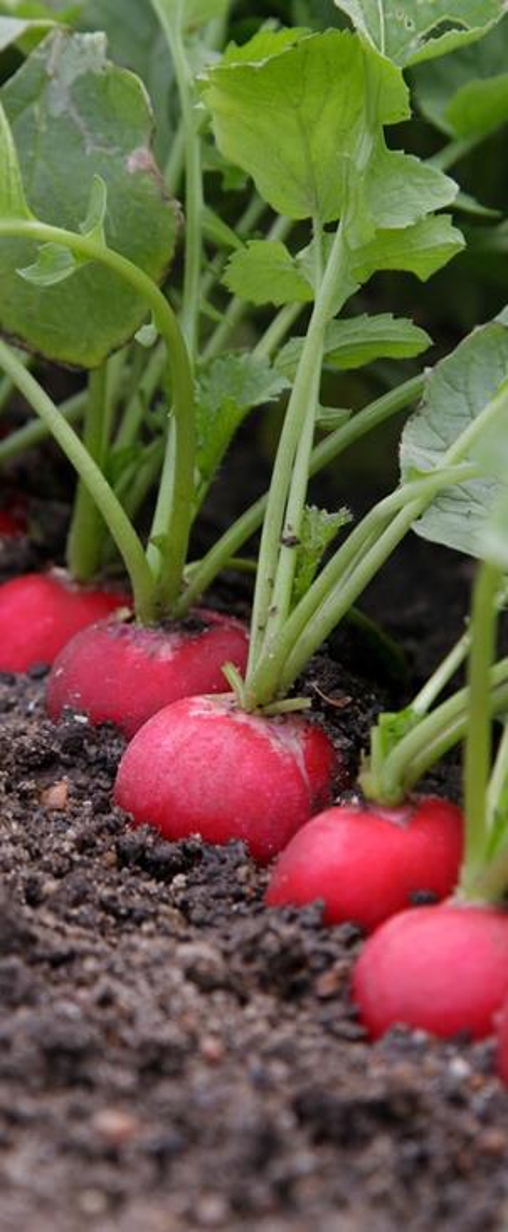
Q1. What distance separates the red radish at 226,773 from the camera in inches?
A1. 15.2 inches

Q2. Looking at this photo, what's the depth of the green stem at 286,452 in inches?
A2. 15.8 inches

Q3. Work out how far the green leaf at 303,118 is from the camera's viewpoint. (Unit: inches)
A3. 15.4 inches

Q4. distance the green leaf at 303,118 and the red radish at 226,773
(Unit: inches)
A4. 3.9 inches

